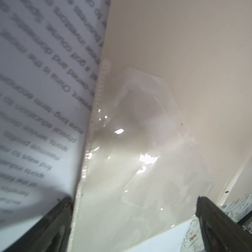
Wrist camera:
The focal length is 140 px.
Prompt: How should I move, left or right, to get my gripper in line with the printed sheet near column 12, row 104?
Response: Left

